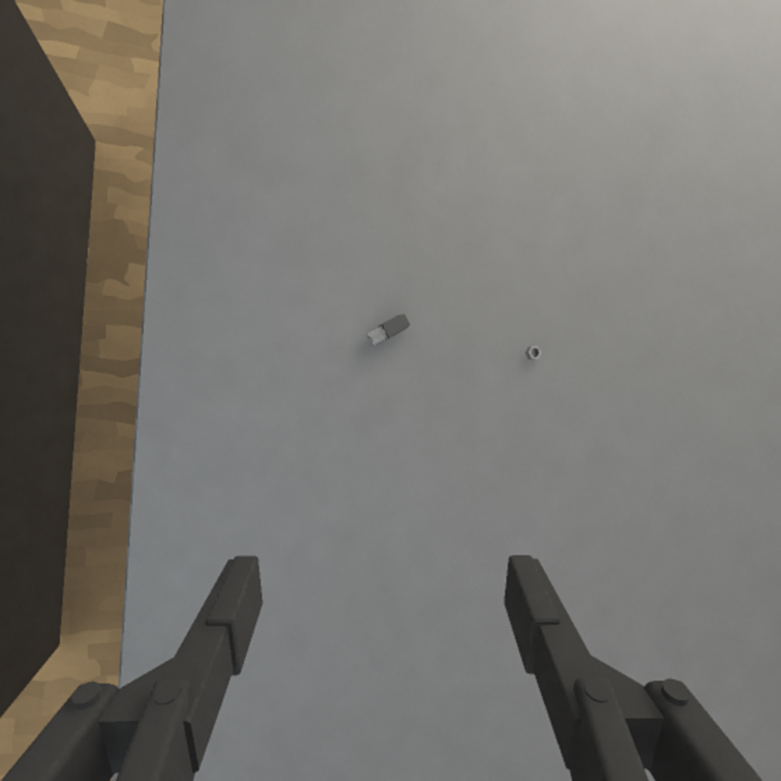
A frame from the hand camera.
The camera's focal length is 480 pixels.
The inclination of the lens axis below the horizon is 74°.
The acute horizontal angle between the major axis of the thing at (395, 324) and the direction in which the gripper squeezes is 30°.
